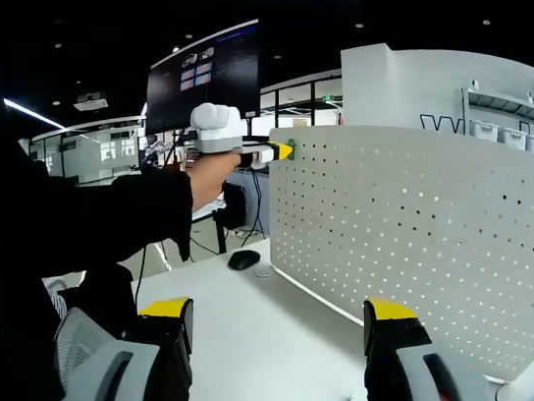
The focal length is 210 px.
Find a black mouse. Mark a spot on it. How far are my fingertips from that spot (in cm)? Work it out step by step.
Where the fingertips would meet: at (292, 288), depth ≈ 12.8 cm
Black mouse: at (241, 259), depth ≈ 57.5 cm
Forward = object depth − fingertip depth = 57.5 − 12.8 = 44.7 cm
Right of the fingertips ≈ -10.5 cm
Down from the fingertips ≈ 10.6 cm
Straight-line distance = √(forward² + right² + down²) = √(44.7² + (-10.5)² + 10.6²) = 47.1 cm
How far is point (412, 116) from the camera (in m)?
2.106
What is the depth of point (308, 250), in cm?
43.7
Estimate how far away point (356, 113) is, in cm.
254.9
